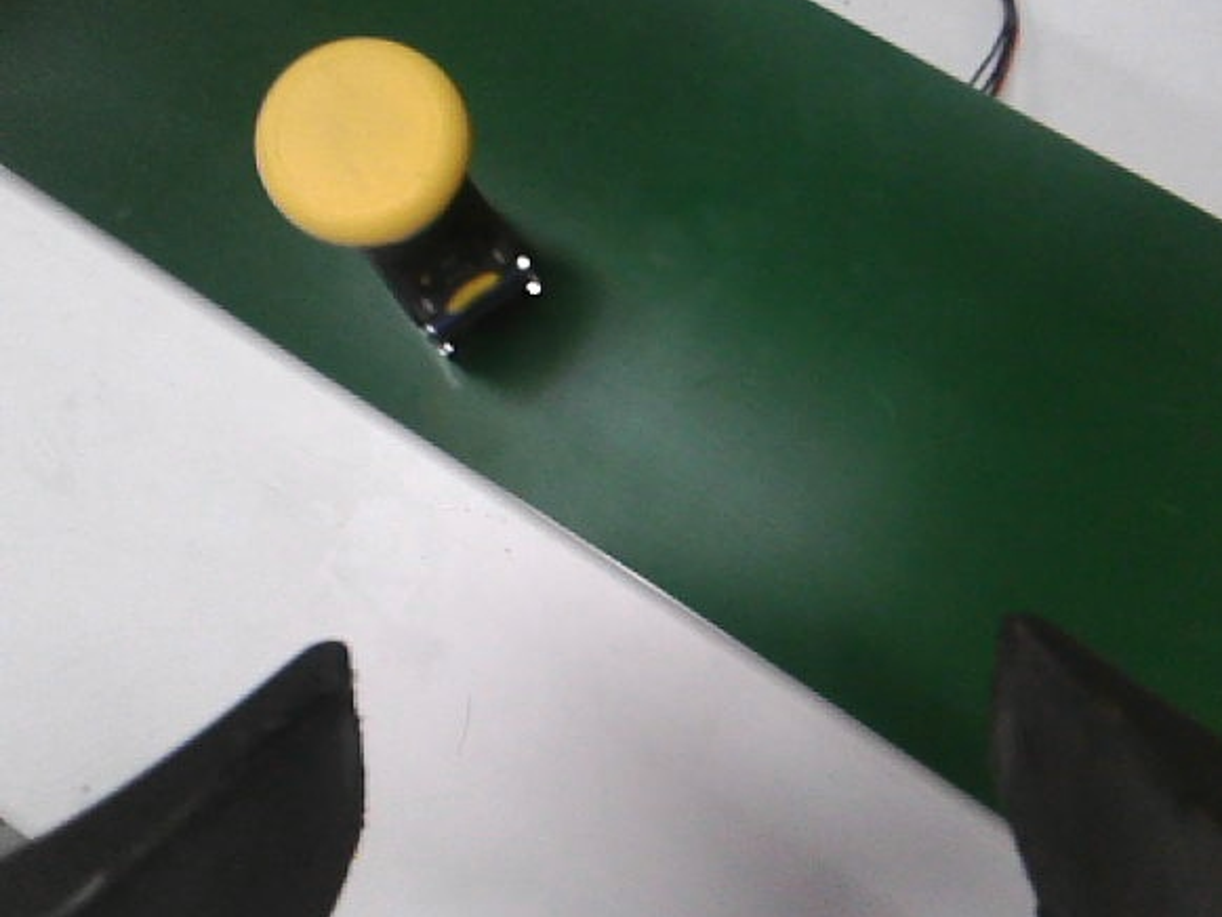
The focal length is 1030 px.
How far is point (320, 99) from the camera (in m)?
0.175
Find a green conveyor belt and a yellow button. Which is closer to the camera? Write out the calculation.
Green conveyor belt: pixel (876, 367), depth ≈ 24.8 cm
Yellow button: pixel (362, 144), depth ≈ 17.4 cm
Comparison: 17.4 < 24.8
Answer: yellow button
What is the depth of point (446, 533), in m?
0.312
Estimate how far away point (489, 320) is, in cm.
25.2
